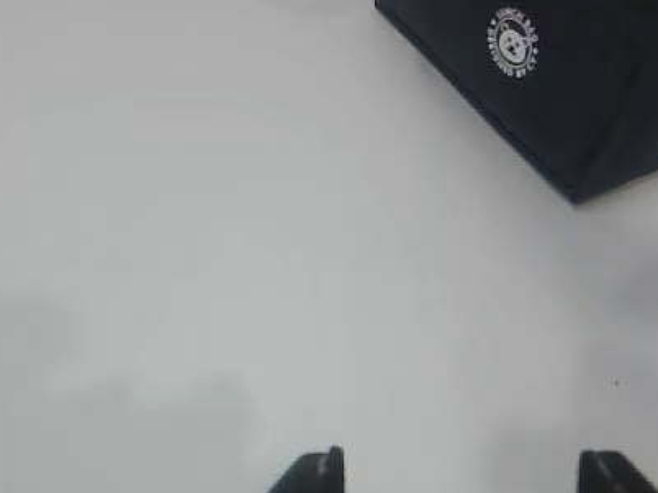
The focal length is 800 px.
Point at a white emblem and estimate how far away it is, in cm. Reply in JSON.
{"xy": [509, 33], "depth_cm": 39.3}
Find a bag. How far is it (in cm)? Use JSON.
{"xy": [604, 46], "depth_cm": 35.5}
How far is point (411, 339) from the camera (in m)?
0.358
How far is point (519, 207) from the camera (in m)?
0.411
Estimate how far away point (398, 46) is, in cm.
48.3
